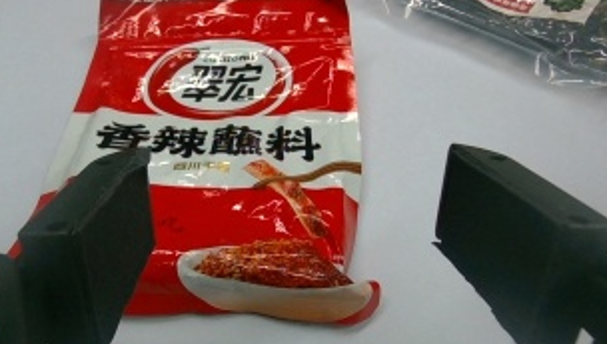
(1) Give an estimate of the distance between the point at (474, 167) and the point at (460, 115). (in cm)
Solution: About 17.5 cm, straight-line.
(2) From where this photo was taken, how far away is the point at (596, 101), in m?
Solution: I'd say 0.285 m.
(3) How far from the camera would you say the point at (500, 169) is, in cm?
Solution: 9.8 cm from the camera.
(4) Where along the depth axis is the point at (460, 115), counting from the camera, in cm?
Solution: It's roughly 26.3 cm from the lens.
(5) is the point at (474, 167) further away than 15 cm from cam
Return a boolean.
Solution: False
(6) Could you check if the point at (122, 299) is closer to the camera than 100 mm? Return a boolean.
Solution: True
